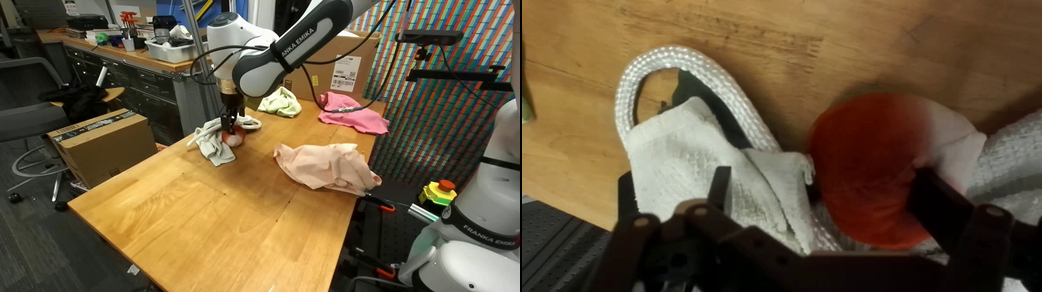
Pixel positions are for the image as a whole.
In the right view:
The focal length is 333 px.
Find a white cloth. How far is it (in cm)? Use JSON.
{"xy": [671, 153], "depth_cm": 21.3}
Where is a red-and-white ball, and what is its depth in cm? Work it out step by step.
Location: (866, 148)
Edge pixels: (861, 243), (912, 96)
Size in pixels = √((912 - 861)² + (243 - 96)²) = 156 px
Real size ≈ 7.8 cm
Depth = focal length × real size / size in pixels = 333 × 7.8 / 156 = 16.7 cm
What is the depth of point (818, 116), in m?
0.19
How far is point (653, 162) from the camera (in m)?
0.22
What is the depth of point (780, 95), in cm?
21.3
